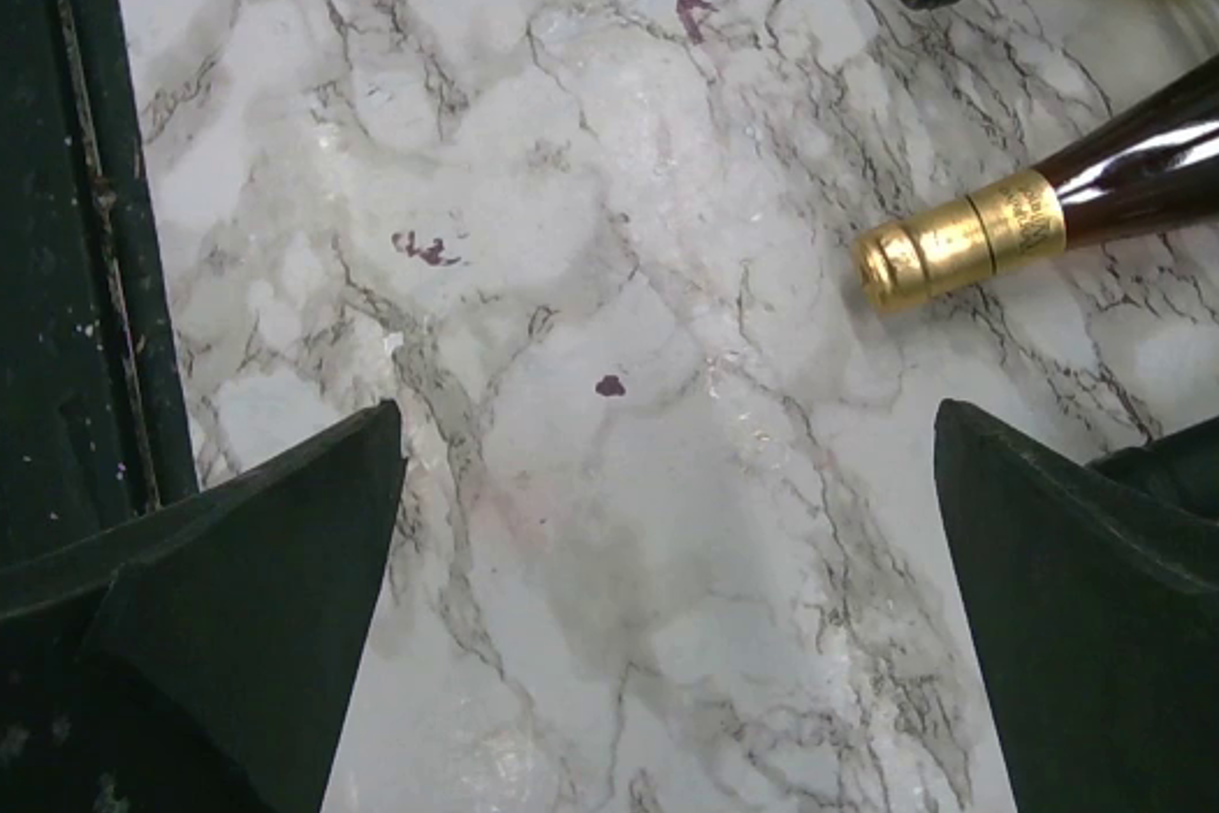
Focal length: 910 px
Is there more horizontal room between the gold cap at <967, 239> and the right edge of the photo than between it and the left edge?
no

Would panning the wrist camera slightly right bring the gold cap at <967, 239> nearer the image centre?
yes

